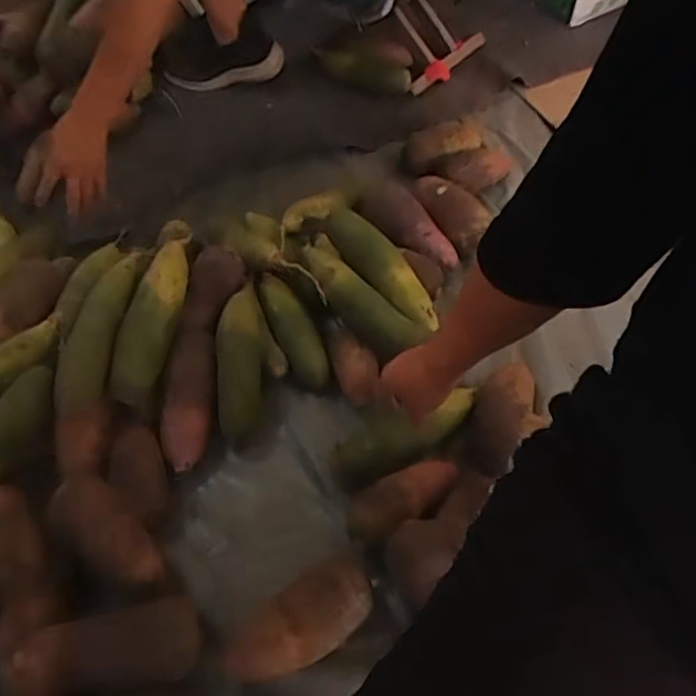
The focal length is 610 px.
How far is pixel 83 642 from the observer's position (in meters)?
0.569

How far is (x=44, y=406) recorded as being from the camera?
70.9cm

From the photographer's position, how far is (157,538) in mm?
698

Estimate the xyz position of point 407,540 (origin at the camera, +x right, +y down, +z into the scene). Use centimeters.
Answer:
(6.0, 19.2, 60.7)

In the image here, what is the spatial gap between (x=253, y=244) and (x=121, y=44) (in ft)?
1.895

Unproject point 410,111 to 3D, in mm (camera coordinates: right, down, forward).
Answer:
(126, -476, 1227)

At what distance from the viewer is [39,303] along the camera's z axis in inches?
31.26

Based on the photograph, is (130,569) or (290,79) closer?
(130,569)

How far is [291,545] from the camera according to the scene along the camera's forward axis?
2.222 ft

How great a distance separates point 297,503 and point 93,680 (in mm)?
262

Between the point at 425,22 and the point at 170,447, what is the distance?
0.894 meters

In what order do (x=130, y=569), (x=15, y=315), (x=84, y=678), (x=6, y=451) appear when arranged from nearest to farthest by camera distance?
(x=84, y=678) < (x=130, y=569) < (x=6, y=451) < (x=15, y=315)

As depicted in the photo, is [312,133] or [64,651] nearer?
[64,651]

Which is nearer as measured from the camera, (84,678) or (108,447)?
(84,678)

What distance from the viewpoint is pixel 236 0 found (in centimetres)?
108.6

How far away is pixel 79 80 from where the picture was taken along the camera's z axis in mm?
1118

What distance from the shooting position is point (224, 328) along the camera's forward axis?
2.490 feet

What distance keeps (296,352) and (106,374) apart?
0.238 meters

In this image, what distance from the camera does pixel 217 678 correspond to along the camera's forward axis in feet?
1.922

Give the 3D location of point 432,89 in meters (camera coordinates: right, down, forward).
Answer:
(0.167, -0.511, 1.201)

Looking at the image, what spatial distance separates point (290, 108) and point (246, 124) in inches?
3.75

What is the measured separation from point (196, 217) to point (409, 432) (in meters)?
0.605

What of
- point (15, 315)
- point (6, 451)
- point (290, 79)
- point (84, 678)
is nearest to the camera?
point (84, 678)
